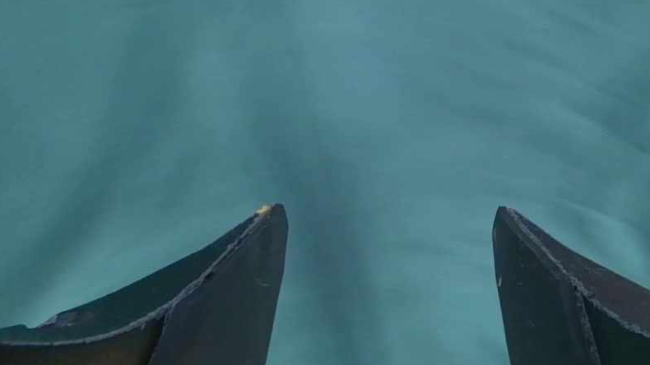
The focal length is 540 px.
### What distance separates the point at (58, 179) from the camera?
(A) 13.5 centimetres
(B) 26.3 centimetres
(B)

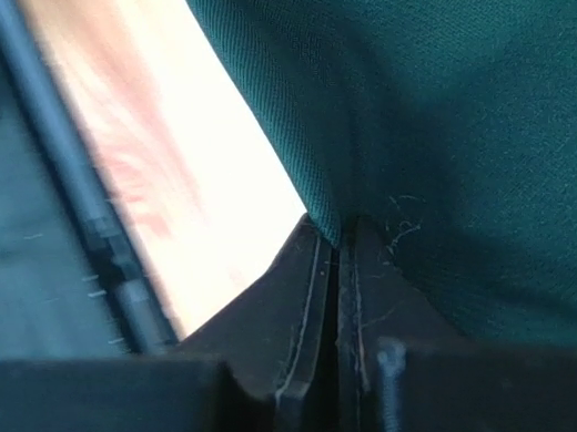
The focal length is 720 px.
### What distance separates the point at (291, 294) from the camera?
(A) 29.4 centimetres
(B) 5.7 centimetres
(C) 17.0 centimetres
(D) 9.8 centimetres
(D)

